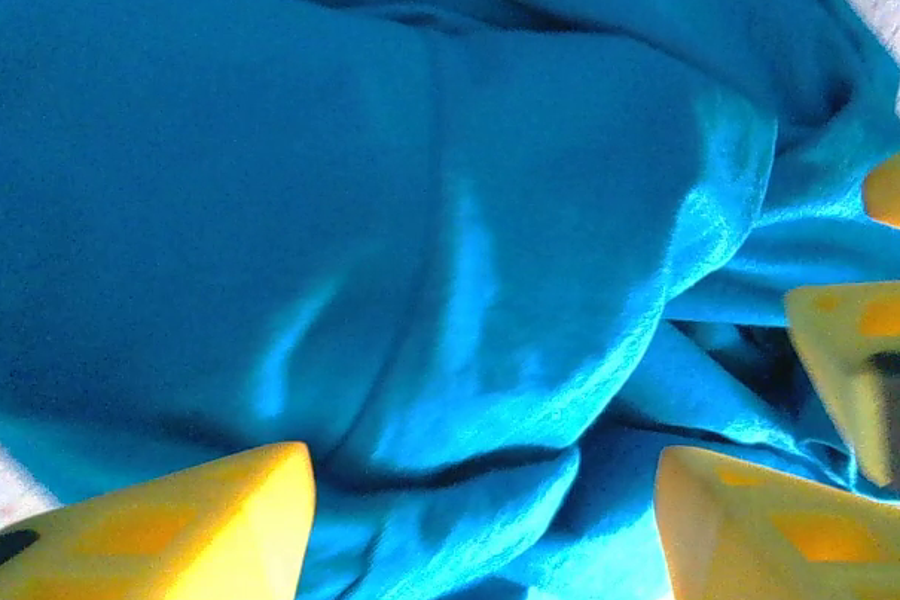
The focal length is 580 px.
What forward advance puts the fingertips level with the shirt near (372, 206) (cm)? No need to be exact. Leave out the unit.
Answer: 5
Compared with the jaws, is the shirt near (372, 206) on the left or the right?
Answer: left
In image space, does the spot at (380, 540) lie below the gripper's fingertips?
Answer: yes
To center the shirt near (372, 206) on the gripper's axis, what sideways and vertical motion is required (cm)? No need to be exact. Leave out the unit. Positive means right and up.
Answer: (-2, 3)
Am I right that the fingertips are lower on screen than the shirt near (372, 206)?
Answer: yes
